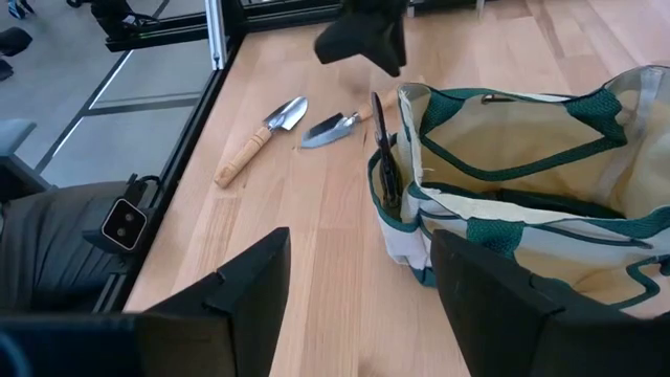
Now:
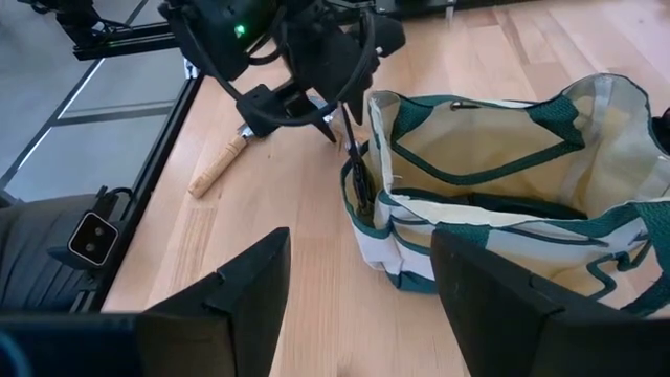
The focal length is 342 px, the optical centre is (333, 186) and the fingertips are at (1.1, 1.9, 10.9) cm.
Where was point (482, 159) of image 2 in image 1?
[513, 155]
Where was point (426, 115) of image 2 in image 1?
[457, 108]
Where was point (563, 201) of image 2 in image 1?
[599, 200]
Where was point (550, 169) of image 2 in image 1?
[586, 166]
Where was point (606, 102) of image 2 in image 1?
[653, 96]
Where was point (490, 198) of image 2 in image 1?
[520, 195]
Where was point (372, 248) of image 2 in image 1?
[397, 242]
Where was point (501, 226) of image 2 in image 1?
[537, 223]
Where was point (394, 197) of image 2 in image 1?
[424, 190]
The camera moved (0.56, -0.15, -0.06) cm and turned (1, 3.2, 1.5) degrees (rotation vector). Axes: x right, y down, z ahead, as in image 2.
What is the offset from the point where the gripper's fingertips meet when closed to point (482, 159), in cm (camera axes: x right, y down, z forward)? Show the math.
In image 1: (513, 155)
Lens distortion: small
Without the rotation = (513, 155) rotated by (-1, -3.2, -1.5) degrees = (488, 157)
Shift in x = 488 - 482 = 6 px, too small to triangulate
Depth by eye ~ 28.3 cm
Right of the camera = (x - centre x) * depth / focal length = (482 - 333) * 28.3 / 342 = 12.3 cm
Down from the camera = (y - centre y) * depth / focal length = (159 - 186) * 28.3 / 342 = -2.2 cm
From the fingertips = (right, down, depth) - fingertips = (12.3, -2.2, 28.3) - (1.1, 1.9, 10.9) = (11.2, -4.1, 17.4) cm
If I closed now, would that point be between the fingertips? no
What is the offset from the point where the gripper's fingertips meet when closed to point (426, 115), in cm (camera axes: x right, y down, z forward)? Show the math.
In image 1: (457, 108)
Lens distortion: small
Without the rotation = (457, 108) rotated by (-1, -3.2, -1.5) degrees = (433, 113)
Shift in x = 433 - 426 = 7 px, too small to triangulate
Depth by eye ~ 25.5 cm
Right of the camera = (x - centre x) * depth / focal length = (426 - 333) * 25.5 / 342 = 6.9 cm
Down from the camera = (y - centre y) * depth / focal length = (115 - 186) * 25.5 / 342 = -5.3 cm
From the fingertips = (right, down, depth) - fingertips = (6.9, -5.3, 25.5) - (1.1, 1.9, 10.9) = (5.8, -7.2, 14.6) cm
If I closed now, would that point be between the fingertips? no
